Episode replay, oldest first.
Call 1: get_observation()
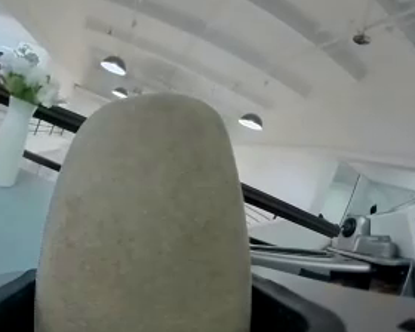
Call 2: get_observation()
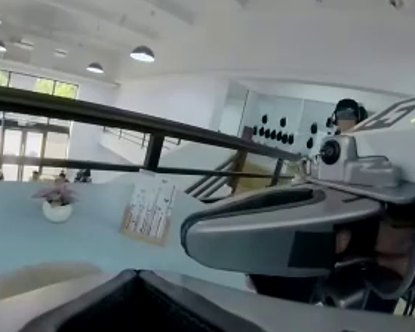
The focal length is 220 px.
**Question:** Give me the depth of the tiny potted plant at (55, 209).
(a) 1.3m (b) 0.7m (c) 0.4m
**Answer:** (c)

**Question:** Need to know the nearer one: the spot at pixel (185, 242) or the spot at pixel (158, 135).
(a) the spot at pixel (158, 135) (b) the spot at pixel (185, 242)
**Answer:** (b)

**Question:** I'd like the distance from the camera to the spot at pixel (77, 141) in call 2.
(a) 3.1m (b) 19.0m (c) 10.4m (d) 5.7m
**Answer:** (d)

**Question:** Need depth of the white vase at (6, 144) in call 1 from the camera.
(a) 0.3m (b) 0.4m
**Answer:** (b)

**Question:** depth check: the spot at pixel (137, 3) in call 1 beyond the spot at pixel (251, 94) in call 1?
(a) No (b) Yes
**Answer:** (a)

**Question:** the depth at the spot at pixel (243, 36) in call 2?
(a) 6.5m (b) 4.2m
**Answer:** (b)

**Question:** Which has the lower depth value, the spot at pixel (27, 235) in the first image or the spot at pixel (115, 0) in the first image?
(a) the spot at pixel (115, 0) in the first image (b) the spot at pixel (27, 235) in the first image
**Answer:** (b)

